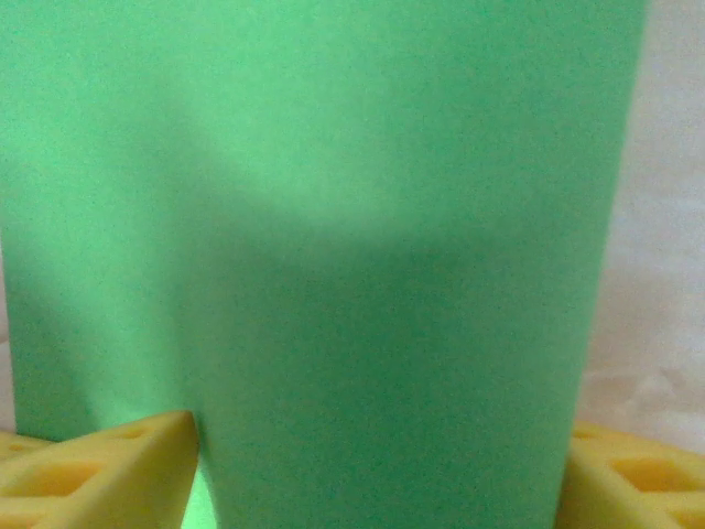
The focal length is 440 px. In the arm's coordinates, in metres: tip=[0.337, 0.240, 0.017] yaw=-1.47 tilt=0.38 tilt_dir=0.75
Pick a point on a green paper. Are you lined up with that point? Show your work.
Green paper: pixel (306, 223)
Spot straight below the gripper: (355, 433)
Error right in the picture ≈ -0.012 m
Error up in the picture ≈ 0.044 m
Picture right, in the arm's axes = (cos(yaw), sin(yaw)) = (cos(-1.47), sin(-1.47)) = (0.101, -0.995)
Picture up, in the arm's axes = (-sin(yaw), cos(yaw)) = (0.995, 0.101)
Move = error right × picture right + error up × picture up = -0.012 × (0.101, -0.995) + 0.044 × (0.995, 0.101) = (0.043, 0.016) m
New position = tip + move = (0.337, 0.240) + (0.043, 0.016) = (0.380, 0.256) m
Length of the move = √(0.043² + 0.016²) = 0.046 m
Lined up (within 0.02 m)? 0.046 ≥ 0.02, so no
